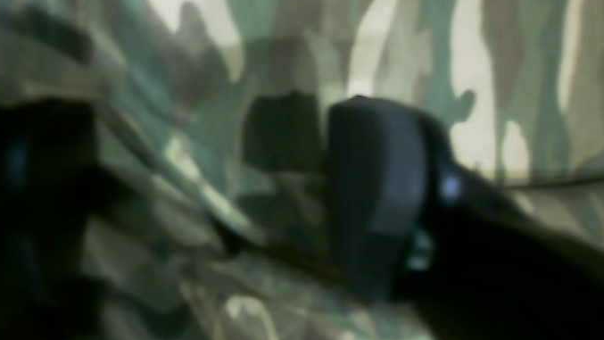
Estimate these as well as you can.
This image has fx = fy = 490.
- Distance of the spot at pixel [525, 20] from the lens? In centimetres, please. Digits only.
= 14.5
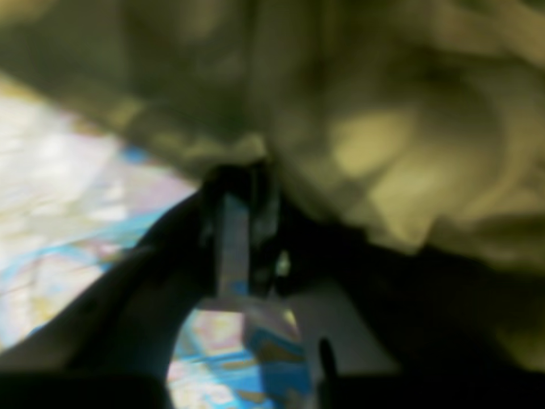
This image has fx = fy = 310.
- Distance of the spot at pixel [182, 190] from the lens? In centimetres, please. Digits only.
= 12.2
